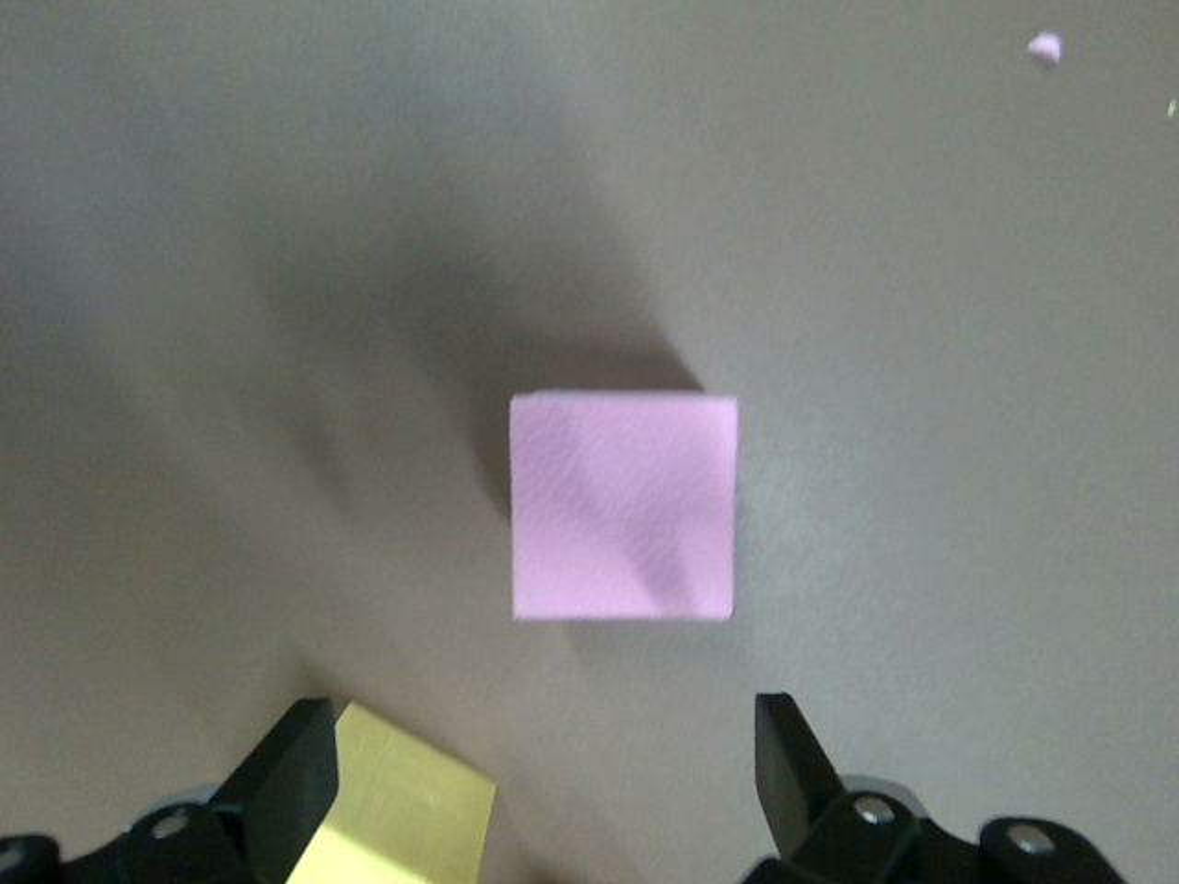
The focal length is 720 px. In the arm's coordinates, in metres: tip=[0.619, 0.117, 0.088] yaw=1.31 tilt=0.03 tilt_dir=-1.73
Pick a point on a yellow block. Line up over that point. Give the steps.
Yellow block: at (411, 811)
Spot straight below the gripper: (569, 580)
Gap right in the image ≈ -0.052 m
Gap up in the image ≈ -0.068 m
Image right, in the arm's axes = (cos(yaw), sin(yaw)) = (cos(1.31), sin(1.31)) = (0.258, 0.966)
Image up, in the arm's axes = (-sin(yaw), cos(yaw)) = (-0.966, 0.258)
Move = gap right * image right + gap up * image up = -0.052 * (0.258, 0.966) + (-0.068) * (-0.966, 0.258) = (0.052, -0.068) m
Target = tip + move = (0.619, 0.117) + (0.052, -0.068) = (0.671, 0.049) m
Distance to move = sqrt(0.052^2 + (-0.068)^2) = 0.086 m
Lined up already (within 0.02 m)? 0.086 >= 0.02, so no
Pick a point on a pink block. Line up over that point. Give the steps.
Pink block: at (623, 477)
Spot straight below the gripper: (569, 580)
Gap right in the image ≈ 0.018 m
Gap up in the image ≈ 0.047 m
Image right, in the arm's axes = (cos(yaw), sin(yaw)) = (cos(1.31), sin(1.31)) = (0.258, 0.966)
Image up, in the arm's axes = (-sin(yaw), cos(yaw)) = (-0.966, 0.258)
Move = gap right * image right + gap up * image up = 0.018 * (0.258, 0.966) + 0.047 * (-0.966, 0.258) = (-0.041, 0.030) m
Target = tip + move = (0.619, 0.117) + (-0.041, 0.030) = (0.578, 0.147) m
Distance to move = sqrt((-0.041)^2 + 0.030^2) = 0.051 m
Lined up already (within 0.02 m)? 0.051 >= 0.02, so no
